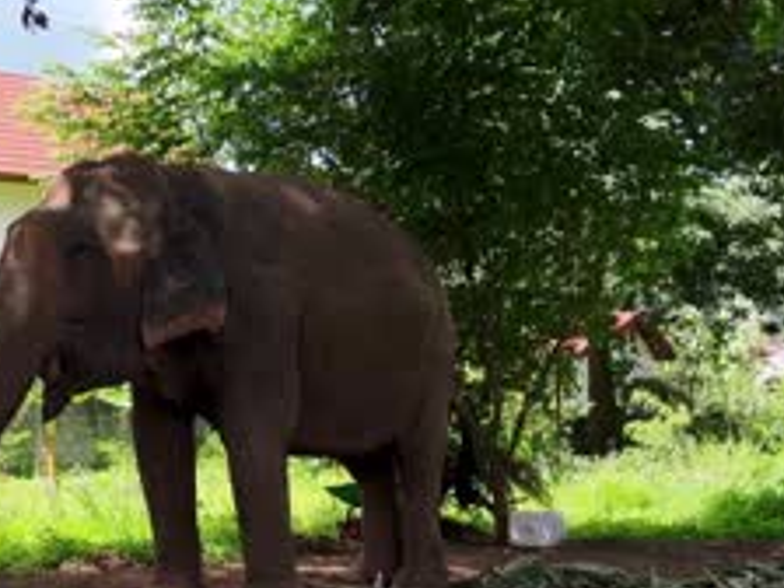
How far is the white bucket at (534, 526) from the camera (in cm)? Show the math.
Opposite edges: (508, 528), (566, 528)
Actual size ≈ 41.5 cm
Size in pixels = 566 − 508 = 58 px
Focal length ≈ 1440 px
Distance from the camera = focal length × actual size ÷ size in pixels = 1440 × 41.5 ÷ 58 = 1030.3 cm
